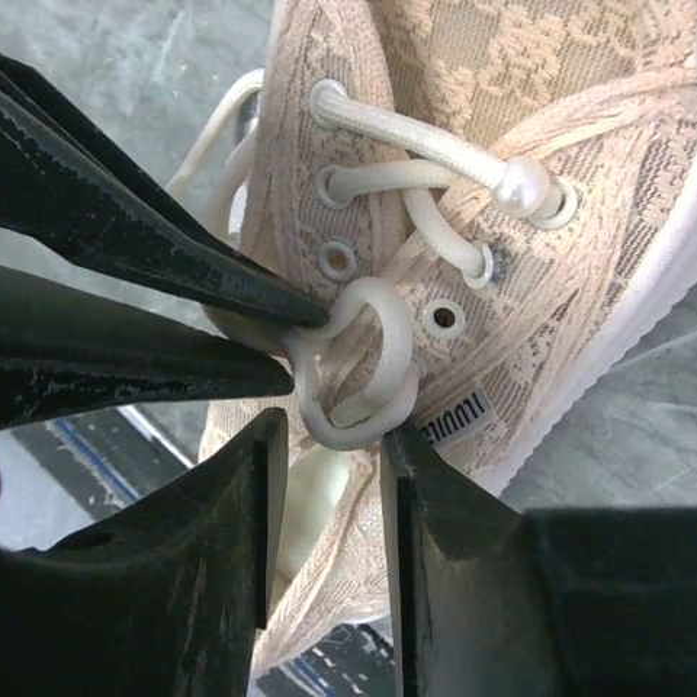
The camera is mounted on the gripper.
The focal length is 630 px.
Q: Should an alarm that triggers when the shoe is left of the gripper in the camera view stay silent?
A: yes
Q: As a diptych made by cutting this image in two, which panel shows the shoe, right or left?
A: right
